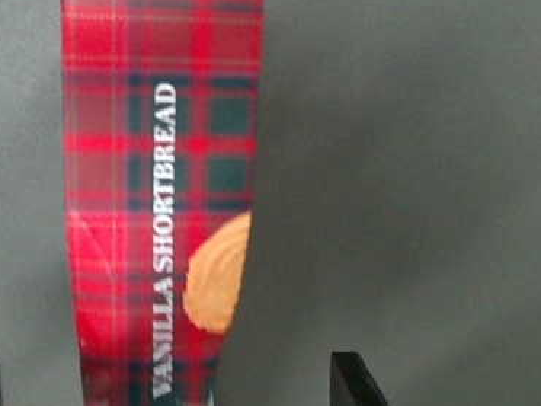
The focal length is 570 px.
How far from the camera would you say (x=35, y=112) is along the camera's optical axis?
20.2 cm

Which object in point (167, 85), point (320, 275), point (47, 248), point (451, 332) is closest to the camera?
point (167, 85)

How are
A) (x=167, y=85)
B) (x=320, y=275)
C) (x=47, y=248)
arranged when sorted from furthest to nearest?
1. (x=320, y=275)
2. (x=47, y=248)
3. (x=167, y=85)

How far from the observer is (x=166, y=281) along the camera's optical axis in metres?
0.123

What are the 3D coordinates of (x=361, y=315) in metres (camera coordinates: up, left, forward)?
(-0.049, -0.039, 0.255)

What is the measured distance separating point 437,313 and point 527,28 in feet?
0.412

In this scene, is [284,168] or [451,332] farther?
[451,332]

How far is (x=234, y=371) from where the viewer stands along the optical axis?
0.249 metres

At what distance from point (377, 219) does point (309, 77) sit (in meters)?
0.067

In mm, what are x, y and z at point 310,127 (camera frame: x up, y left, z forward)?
(30, -15, 227)

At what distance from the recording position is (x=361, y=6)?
0.220 metres

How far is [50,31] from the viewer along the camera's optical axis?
19.6cm

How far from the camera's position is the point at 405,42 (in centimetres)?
22.7

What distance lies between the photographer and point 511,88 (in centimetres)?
24.2

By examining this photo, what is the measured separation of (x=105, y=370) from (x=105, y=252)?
0.092 feet

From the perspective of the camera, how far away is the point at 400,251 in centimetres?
25.1

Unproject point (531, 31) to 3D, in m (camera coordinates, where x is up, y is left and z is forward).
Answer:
(0.070, -0.105, 0.238)

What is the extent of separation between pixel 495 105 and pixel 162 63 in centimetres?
17.3

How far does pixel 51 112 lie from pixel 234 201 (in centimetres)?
11.4

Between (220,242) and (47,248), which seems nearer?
(220,242)

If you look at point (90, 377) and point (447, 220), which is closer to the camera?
point (90, 377)

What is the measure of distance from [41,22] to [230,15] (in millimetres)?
113

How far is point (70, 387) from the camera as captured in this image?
0.233 m
